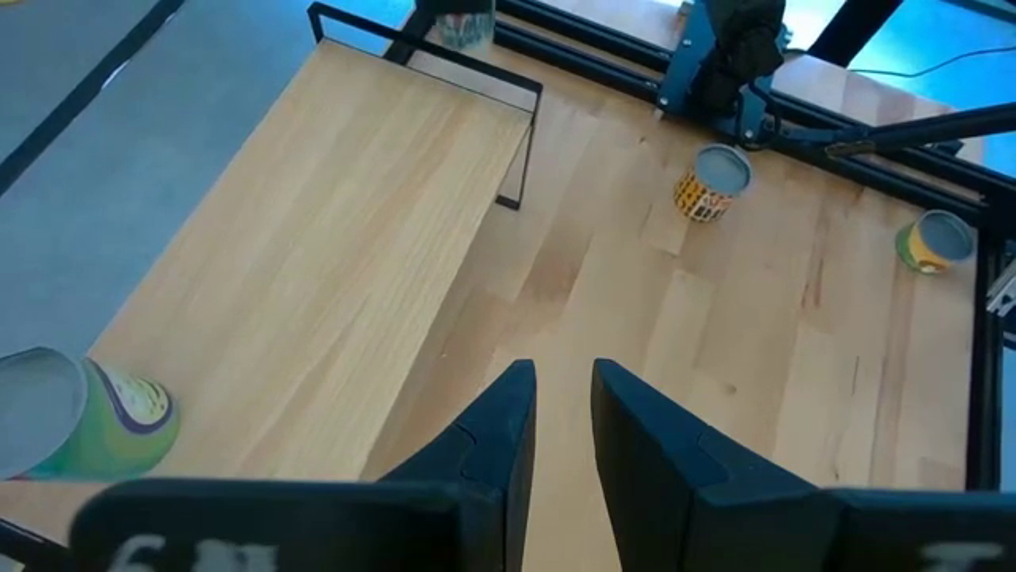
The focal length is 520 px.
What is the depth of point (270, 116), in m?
0.41
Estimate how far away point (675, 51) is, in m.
0.65
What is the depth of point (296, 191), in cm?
38.3
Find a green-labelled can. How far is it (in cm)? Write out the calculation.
Pixel: (89, 418)
Edges: (89, 359), (89, 479)
Span in pixels = 479 - 359 = 120 px
Actual span ≈ 6.2 cm
Distance from the camera = focal length * actual span / span in pixels = 520 * 6.2 / 120 = 26.9 cm
